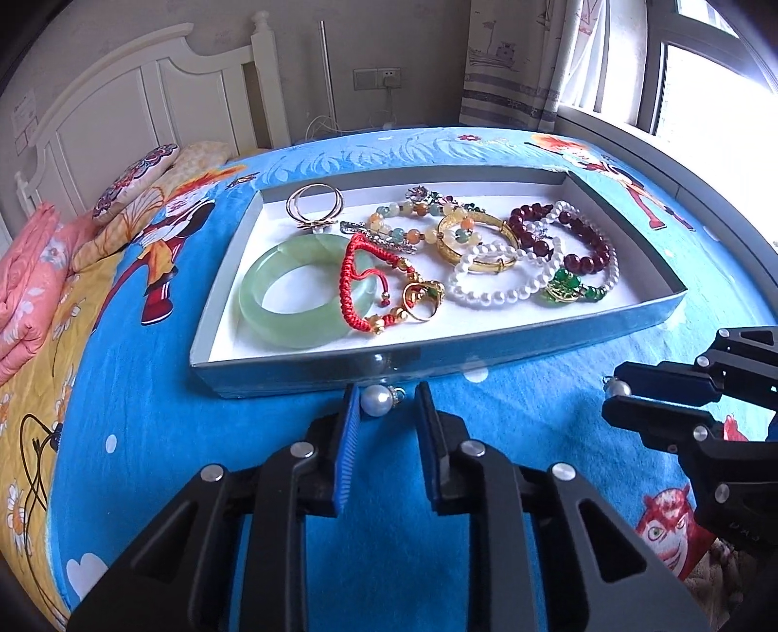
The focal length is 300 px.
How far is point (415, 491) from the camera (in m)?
0.105
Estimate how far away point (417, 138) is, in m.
0.382
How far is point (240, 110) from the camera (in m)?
0.785
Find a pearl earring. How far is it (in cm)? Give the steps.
Position in the image: (377, 400)
Endpoints: (382, 384), (382, 415)
Apparent size = 415 - 384 = 31 px
Real size ~ 1.3 cm
Distance from the camera = focal length * real size / apparent size = 300 * 1.3 / 31 = 12.6 cm
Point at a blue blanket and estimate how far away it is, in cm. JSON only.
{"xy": [387, 567], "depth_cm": 8.5}
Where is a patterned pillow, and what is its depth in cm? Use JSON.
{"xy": [155, 163], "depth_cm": 60.5}
